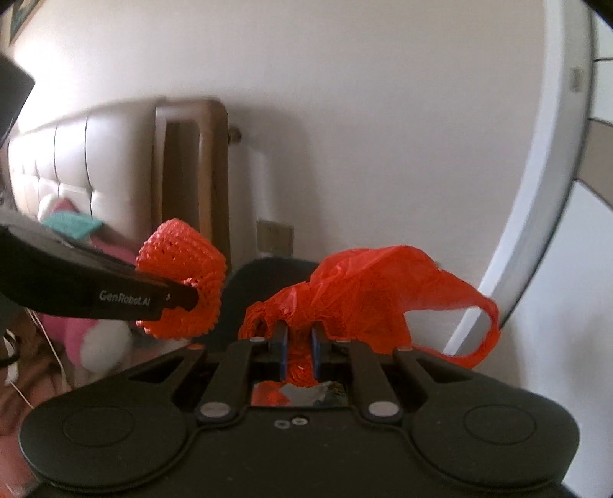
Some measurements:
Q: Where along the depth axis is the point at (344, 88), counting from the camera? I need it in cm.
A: 37.2 centimeters.
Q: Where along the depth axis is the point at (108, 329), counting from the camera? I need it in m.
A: Looks like 0.387 meters.
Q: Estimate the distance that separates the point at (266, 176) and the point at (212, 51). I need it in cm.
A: Somewhere around 28.7 centimeters.
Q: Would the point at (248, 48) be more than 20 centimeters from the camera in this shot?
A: yes
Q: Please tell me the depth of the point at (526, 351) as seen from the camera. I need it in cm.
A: 29.8 centimeters from the camera.
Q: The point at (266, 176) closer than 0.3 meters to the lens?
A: no
